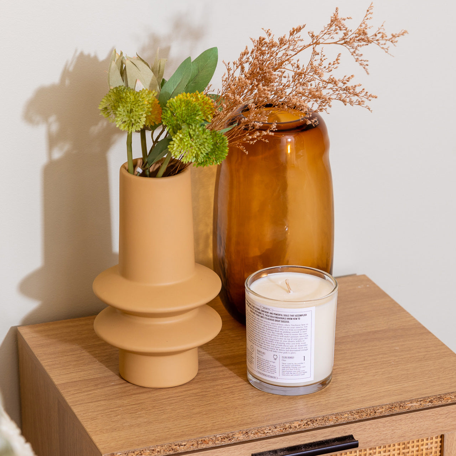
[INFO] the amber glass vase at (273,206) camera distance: 34.9 inches
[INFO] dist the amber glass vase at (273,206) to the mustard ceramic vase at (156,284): 6.3 inches
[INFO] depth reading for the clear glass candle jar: 31.0 inches
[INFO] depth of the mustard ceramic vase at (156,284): 31.6 inches
